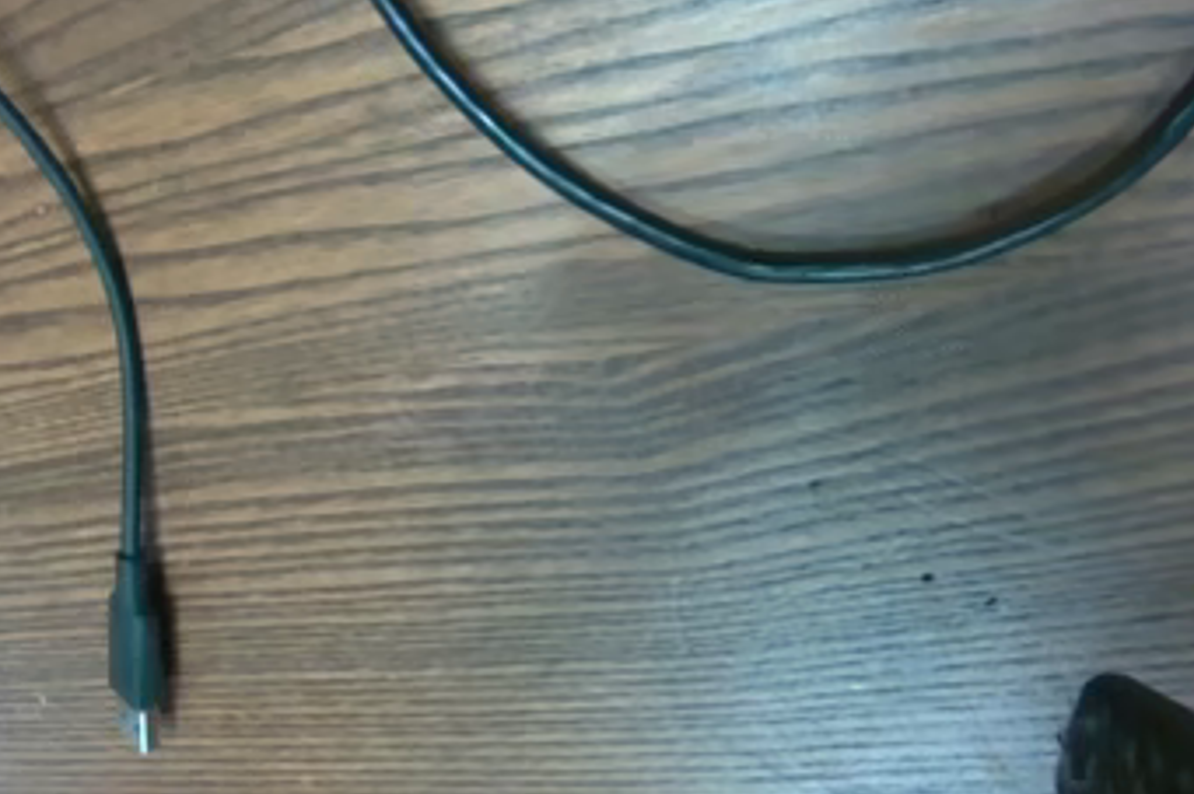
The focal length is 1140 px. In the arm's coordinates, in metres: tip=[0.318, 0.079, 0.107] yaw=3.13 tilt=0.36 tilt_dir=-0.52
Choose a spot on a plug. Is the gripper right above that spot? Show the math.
Plug: at (131, 631)
Where the gripper would land: (723, 352)
Offset right in the picture ≈ -0.127 m
Offset up in the picture ≈ -0.077 m
Picture right, in the arm's axes = (cos(yaw), sin(yaw)) = (cos(3.13), sin(3.13)) = (-1.000, 0.012)
Picture up, in the arm's axes = (-sin(yaw), cos(yaw)) = (-0.012, -1.000)
Move = offset right × picture right + offset up × picture up = -0.127 × (-1.000, 0.012) + (-0.077) × (-0.012, -1.000) = (0.128, 0.075) m
Goal = tip + move = (0.318, 0.079) + (0.128, 0.075) = (0.446, 0.154) m
Length of the move = √(0.128² + 0.075²) = 0.148 m
Lined up (within 0.02 m)? 0.148 ≥ 0.02, so no
